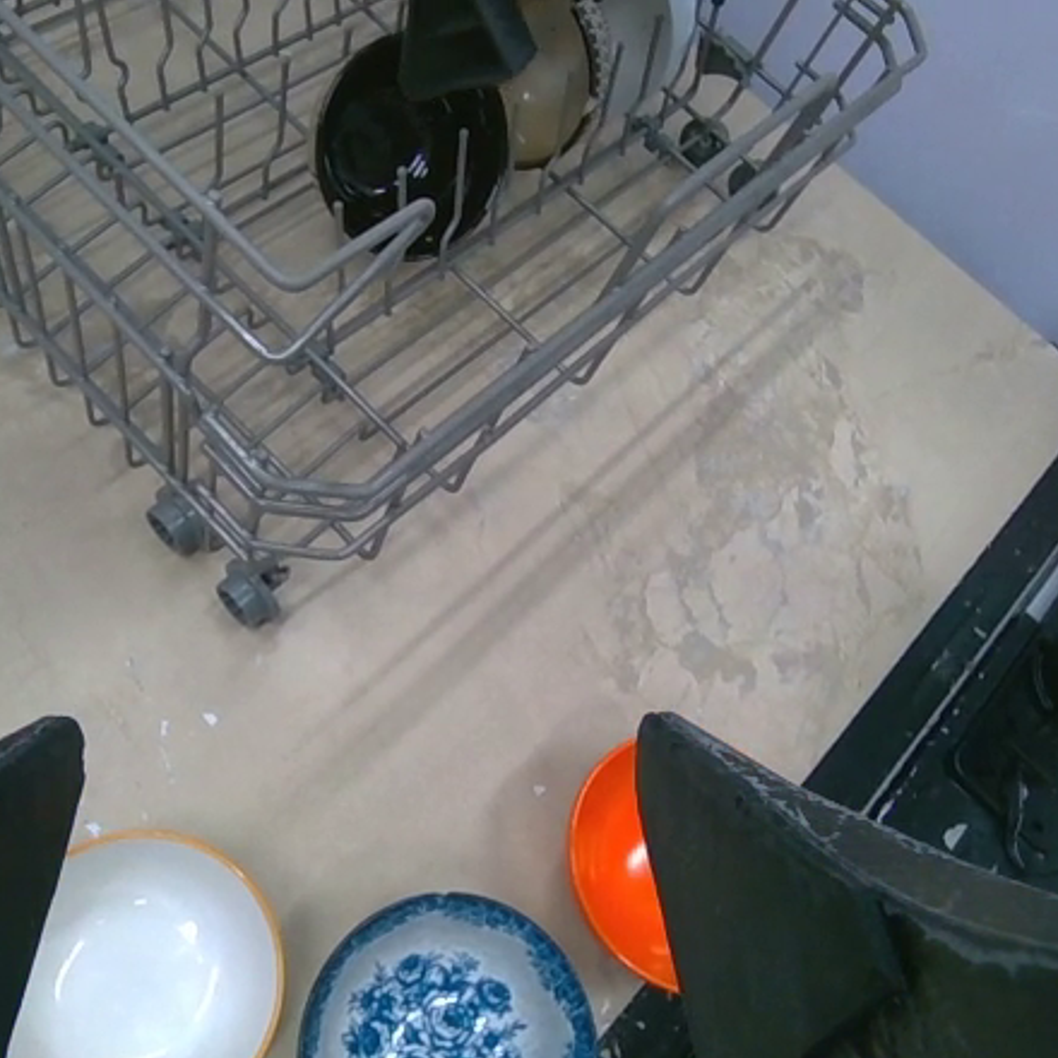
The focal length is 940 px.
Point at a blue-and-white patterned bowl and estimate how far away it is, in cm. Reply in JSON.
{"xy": [448, 1027], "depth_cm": 40.6}
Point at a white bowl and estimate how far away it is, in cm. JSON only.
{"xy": [152, 996], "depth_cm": 38.3}
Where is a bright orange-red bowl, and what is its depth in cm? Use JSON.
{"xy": [607, 852], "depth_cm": 43.6}
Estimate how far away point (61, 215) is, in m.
0.534
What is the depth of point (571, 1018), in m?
0.381
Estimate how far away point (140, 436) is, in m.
0.444
